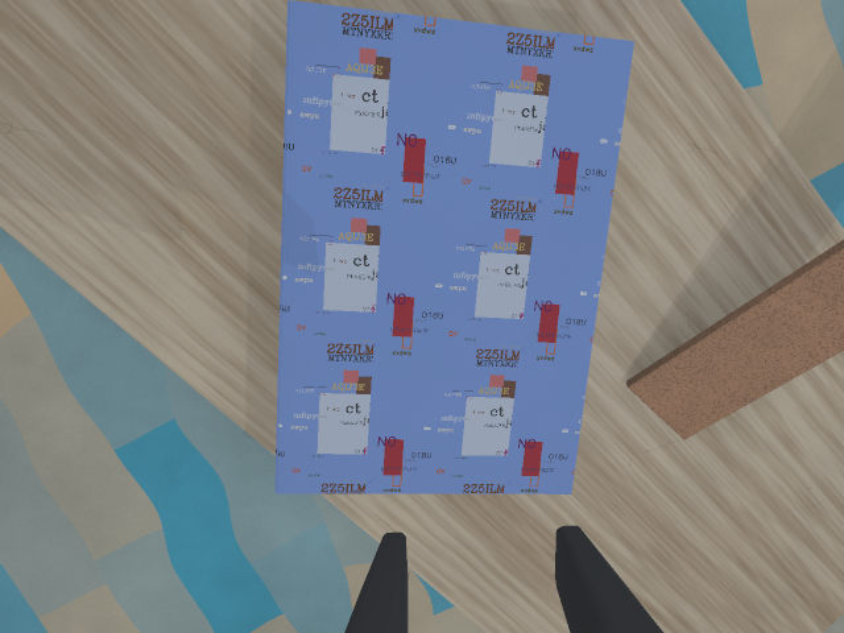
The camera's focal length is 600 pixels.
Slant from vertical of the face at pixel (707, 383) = 65 degrees
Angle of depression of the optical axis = 75 degrees
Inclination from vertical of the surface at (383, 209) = 90 degrees
